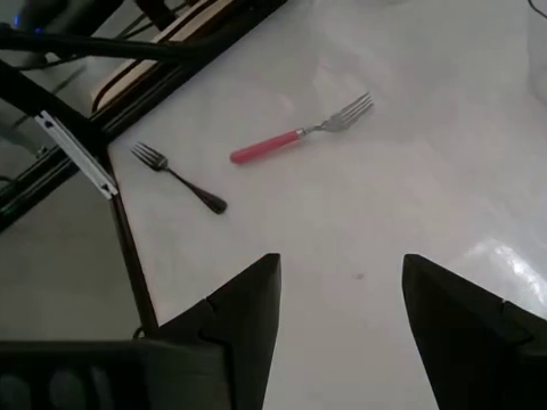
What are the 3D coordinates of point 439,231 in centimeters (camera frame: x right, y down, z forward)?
(16.2, 2.6, 34.6)

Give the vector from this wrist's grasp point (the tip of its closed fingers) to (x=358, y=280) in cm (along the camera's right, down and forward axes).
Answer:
(6.4, 5.7, 25.7)

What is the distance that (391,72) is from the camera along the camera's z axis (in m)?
0.45

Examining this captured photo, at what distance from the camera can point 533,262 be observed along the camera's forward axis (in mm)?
299

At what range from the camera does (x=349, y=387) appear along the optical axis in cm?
33.0

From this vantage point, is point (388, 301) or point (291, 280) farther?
point (291, 280)

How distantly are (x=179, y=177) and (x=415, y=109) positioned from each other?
0.33 meters

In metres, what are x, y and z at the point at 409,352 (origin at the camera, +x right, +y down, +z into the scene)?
(0.122, 0.132, 0.318)

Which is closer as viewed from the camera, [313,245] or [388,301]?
[388,301]

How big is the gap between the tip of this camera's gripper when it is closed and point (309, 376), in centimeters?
28.3

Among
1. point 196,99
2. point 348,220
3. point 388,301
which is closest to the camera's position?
point 388,301

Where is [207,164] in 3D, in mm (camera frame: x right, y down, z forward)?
(-90, -56, 528)

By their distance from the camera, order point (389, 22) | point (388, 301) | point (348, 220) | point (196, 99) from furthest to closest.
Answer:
point (196, 99)
point (389, 22)
point (348, 220)
point (388, 301)

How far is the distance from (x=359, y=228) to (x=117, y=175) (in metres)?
0.41

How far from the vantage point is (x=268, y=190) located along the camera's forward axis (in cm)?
46.0

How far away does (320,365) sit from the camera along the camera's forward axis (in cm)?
34.9

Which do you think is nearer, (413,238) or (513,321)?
(513,321)

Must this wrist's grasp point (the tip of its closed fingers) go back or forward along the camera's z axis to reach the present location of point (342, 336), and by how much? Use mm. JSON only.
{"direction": "forward", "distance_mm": 243}

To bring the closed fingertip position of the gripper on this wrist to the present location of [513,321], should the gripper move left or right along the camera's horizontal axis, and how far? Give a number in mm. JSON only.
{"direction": "right", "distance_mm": 22}

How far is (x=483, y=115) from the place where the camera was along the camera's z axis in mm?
371

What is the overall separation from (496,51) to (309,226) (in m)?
0.29

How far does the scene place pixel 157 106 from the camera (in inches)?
25.35

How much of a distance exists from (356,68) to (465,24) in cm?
14.0

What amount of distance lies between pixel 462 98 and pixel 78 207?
1.960ft

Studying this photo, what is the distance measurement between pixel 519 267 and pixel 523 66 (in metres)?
0.22

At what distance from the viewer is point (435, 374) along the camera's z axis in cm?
8.1

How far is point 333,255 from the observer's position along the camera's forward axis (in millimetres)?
387
